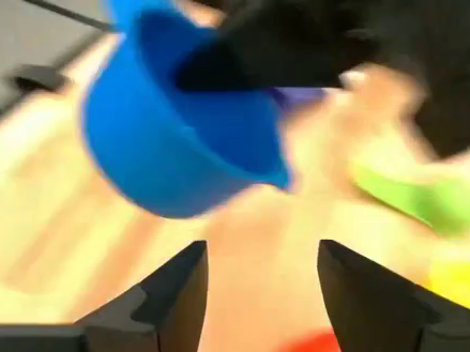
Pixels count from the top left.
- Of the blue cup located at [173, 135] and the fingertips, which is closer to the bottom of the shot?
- the fingertips
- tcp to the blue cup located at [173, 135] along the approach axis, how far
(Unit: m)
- 0.012 m
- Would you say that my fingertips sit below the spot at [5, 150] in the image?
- yes
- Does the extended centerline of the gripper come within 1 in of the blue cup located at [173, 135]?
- no
